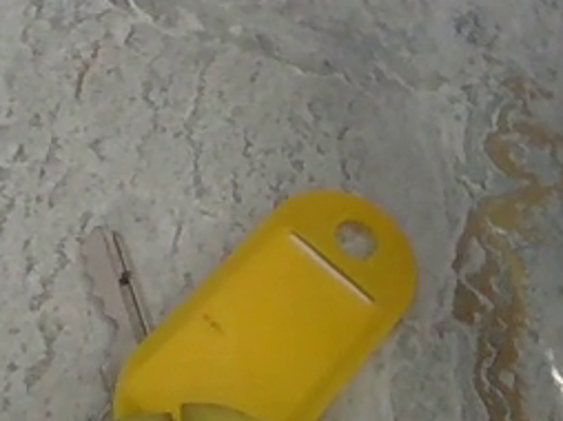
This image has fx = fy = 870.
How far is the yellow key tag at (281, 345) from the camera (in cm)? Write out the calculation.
True size ≈ 2.2 cm
Opposite edges: (210, 274), (334, 398)
Size in pixels = √((334 - 210)² + (398 - 274)²) = 175 px
Distance = focal length · true size / size in pixels = 870 · 2.2 / 175 = 10.9 cm
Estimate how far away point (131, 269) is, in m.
0.12
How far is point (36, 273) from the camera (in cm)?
11.7
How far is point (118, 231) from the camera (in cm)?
12.1
